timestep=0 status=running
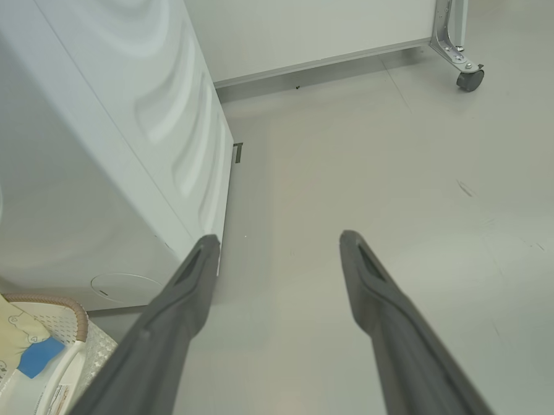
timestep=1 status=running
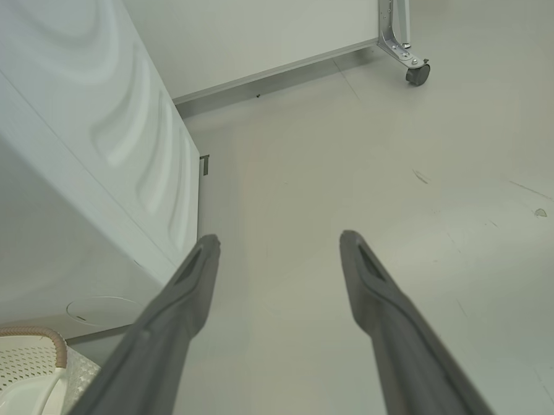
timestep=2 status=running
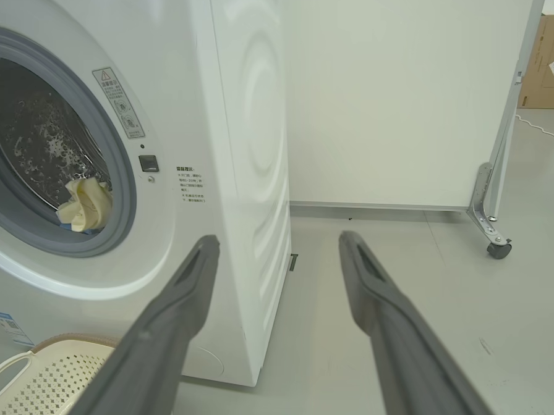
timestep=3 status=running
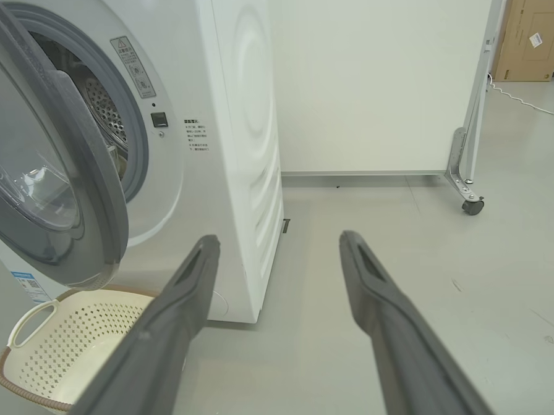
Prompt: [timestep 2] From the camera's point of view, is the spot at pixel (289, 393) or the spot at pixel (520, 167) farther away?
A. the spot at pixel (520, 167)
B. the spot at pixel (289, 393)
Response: A

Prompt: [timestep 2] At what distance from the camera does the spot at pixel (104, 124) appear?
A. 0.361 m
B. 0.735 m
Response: A

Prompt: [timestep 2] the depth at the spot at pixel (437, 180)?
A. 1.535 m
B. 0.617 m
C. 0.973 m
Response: C

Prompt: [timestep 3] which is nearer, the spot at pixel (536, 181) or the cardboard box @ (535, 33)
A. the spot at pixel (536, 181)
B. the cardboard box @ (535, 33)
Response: A

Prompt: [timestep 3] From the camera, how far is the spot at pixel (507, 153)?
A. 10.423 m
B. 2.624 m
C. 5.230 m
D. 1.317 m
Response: D

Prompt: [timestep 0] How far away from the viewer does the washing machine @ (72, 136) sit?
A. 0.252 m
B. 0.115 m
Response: A

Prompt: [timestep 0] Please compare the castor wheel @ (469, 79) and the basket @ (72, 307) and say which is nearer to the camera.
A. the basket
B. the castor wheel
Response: A

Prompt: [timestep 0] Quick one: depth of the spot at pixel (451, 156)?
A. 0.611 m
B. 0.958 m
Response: A

